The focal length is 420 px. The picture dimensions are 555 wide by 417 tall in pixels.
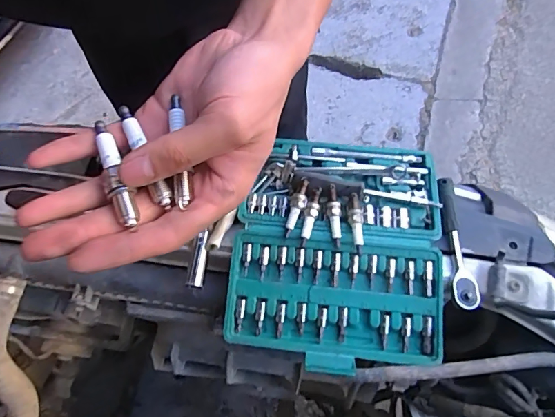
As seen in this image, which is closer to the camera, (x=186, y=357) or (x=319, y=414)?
(x=186, y=357)

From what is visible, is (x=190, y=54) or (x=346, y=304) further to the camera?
(x=346, y=304)

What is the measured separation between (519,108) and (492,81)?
0.16 metres

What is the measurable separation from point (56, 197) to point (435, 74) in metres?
1.80

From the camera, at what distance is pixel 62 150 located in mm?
233

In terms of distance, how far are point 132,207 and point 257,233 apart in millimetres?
270

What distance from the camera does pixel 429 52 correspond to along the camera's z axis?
178.9 centimetres

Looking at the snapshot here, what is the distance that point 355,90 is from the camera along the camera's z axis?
68.82 inches

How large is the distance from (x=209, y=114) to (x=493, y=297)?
0.40 m

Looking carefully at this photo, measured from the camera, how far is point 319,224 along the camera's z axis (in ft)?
1.60

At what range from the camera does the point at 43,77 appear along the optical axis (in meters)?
2.00

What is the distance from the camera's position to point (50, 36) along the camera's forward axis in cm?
209.7

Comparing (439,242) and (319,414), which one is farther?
(319,414)

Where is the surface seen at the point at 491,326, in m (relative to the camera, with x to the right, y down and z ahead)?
(0.268, 0.147, 0.545)

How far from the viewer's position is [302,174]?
50.1cm

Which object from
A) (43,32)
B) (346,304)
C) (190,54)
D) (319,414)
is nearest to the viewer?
(190,54)

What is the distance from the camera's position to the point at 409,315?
0.47 metres

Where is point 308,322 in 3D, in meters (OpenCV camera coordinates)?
(0.035, 0.125, 0.477)

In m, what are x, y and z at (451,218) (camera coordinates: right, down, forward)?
(0.203, 0.011, 0.498)

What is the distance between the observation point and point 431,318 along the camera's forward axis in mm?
469

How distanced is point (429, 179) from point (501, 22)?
1746 millimetres

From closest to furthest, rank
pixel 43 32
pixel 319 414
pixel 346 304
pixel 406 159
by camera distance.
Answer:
pixel 346 304 < pixel 406 159 < pixel 319 414 < pixel 43 32

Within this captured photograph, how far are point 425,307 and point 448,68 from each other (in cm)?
155.5
